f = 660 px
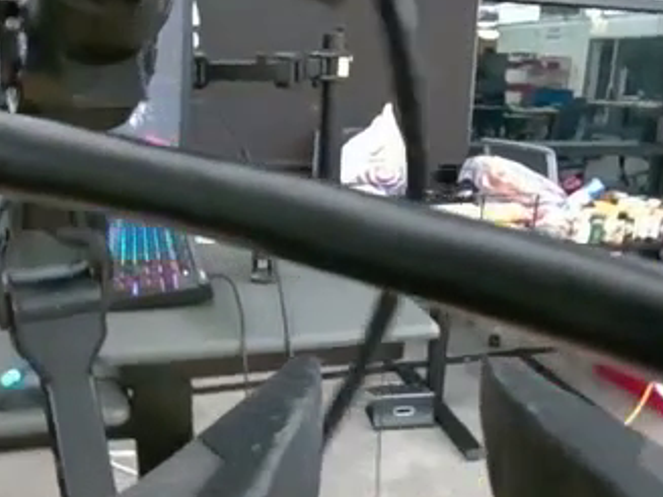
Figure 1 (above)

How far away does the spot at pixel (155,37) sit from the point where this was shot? Roughly 0.30 meters.
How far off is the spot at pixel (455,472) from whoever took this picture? I'd estimate 2.29 meters.
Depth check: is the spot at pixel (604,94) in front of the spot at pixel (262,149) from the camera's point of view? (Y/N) N
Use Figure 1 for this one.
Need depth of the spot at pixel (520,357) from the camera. It's roughly 3.24 meters from the lens.
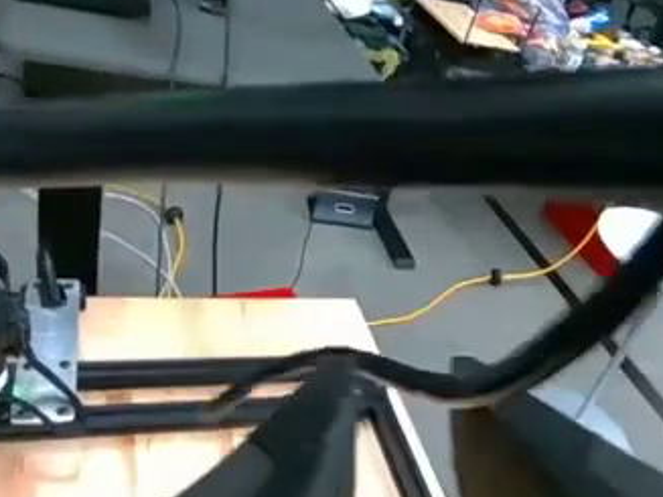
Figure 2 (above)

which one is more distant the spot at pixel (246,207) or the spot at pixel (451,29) The farther one is the spot at pixel (246,207).
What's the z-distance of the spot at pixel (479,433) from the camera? Roughly 0.09 meters.
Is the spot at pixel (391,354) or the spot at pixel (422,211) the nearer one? The spot at pixel (391,354) is closer to the camera.
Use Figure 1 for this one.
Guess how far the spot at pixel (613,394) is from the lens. Approximately 2.87 meters.
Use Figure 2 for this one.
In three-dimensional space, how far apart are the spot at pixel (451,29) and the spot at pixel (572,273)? Just about 1.19 meters.
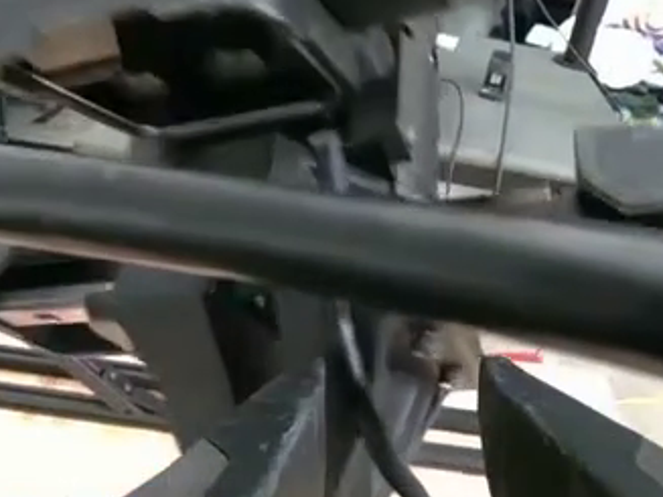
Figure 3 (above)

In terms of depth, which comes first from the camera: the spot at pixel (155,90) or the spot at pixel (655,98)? It looks like the spot at pixel (155,90) is nearer.
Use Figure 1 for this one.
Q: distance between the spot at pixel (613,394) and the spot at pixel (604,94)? Around 1.86 meters.
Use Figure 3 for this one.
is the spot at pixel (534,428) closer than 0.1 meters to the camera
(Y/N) Y
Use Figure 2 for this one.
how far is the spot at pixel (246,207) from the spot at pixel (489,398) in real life Close to 2.47 meters.
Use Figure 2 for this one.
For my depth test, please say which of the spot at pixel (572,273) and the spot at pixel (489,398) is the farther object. The farther one is the spot at pixel (572,273).
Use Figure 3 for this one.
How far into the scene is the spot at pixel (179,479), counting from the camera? Around 0.06 meters.
